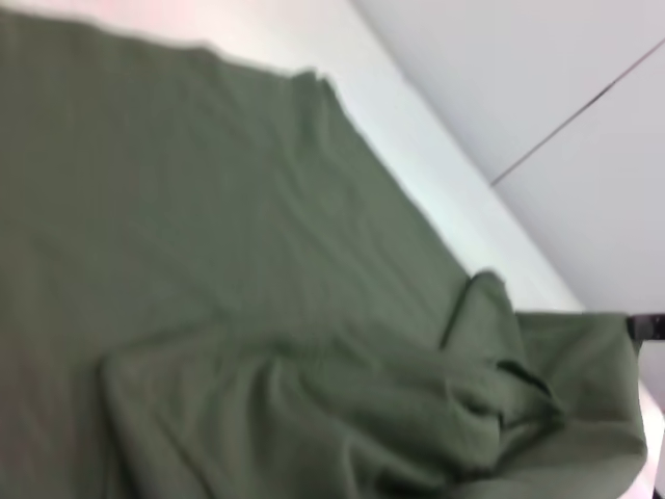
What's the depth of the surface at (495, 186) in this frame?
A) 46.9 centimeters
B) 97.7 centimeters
B)
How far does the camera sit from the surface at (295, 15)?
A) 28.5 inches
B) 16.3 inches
A)
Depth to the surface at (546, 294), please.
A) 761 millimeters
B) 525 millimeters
A)
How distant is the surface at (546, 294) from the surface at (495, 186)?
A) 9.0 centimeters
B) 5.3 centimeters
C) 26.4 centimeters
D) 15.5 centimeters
C)
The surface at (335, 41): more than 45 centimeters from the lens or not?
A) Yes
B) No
A)
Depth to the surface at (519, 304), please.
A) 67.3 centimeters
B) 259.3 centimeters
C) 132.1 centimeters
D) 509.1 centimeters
A)
